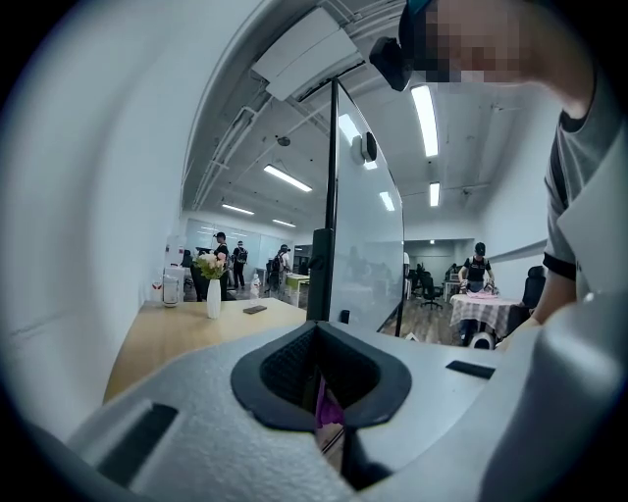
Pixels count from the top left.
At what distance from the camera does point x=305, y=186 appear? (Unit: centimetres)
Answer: ~327.6 cm.
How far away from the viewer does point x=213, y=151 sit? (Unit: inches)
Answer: ~94.2 in.
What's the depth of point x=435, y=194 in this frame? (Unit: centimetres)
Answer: ~273.4 cm.
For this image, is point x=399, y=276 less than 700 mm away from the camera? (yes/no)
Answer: No.
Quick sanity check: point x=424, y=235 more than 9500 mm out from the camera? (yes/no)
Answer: No.
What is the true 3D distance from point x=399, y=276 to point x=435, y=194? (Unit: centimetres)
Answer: ~312.4 cm.
